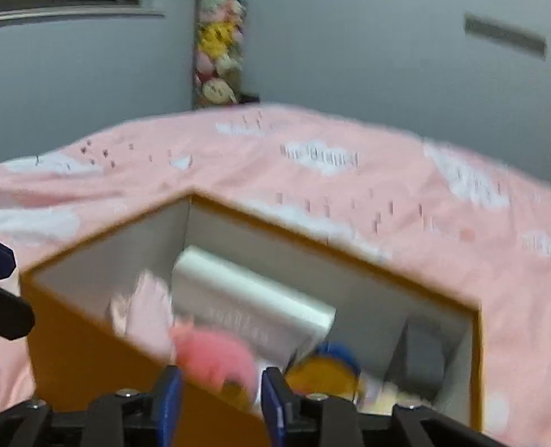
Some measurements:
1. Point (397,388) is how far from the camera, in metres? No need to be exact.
About 0.31 m from the camera.
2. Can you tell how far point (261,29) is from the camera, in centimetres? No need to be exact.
It's 222 cm away.
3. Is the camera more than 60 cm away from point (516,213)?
yes
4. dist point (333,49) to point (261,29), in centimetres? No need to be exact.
About 42 cm apart.
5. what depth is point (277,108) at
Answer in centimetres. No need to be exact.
146 cm.
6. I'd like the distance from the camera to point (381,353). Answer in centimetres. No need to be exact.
Maybe 39 cm.
